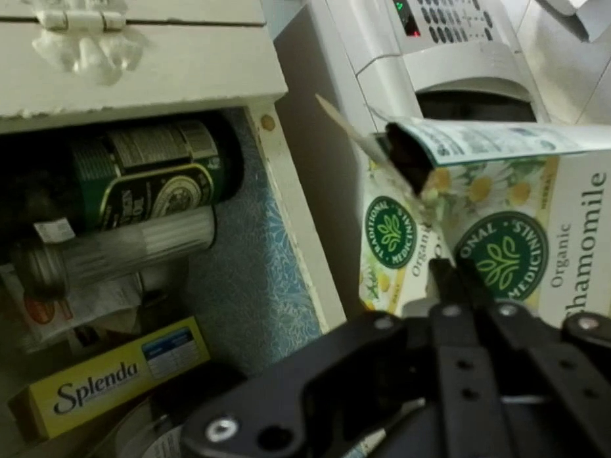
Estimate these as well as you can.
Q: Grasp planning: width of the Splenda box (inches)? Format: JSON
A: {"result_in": 1.9}
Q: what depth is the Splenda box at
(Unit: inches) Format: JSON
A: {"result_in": 17.1}
